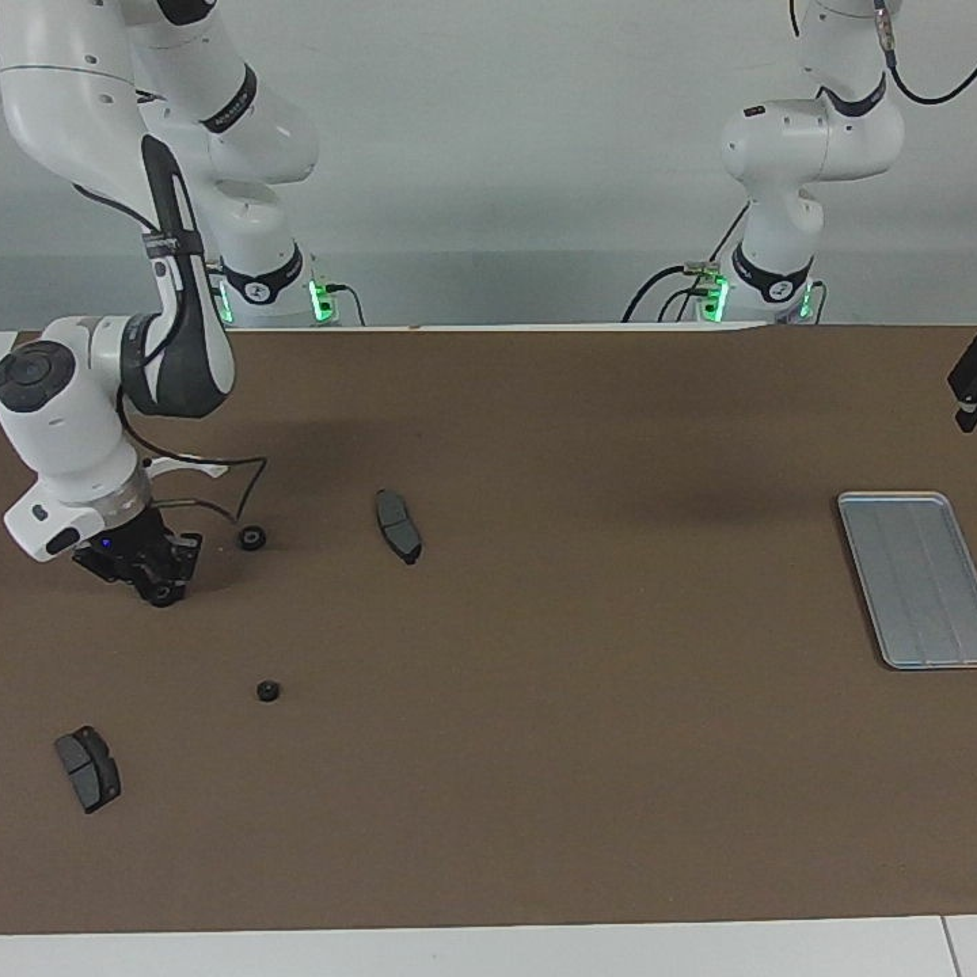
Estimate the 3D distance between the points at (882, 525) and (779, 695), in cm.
27.5
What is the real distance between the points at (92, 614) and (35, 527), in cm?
21.5
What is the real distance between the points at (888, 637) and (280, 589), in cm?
70.6
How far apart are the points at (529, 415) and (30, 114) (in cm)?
64.9
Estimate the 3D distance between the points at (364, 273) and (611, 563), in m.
1.204
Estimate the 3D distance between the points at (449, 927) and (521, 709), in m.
0.221
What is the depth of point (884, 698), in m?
0.914
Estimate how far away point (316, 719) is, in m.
0.890
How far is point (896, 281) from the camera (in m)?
2.032
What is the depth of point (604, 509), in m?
1.059
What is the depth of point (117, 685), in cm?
90.6
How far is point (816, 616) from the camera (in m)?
0.971
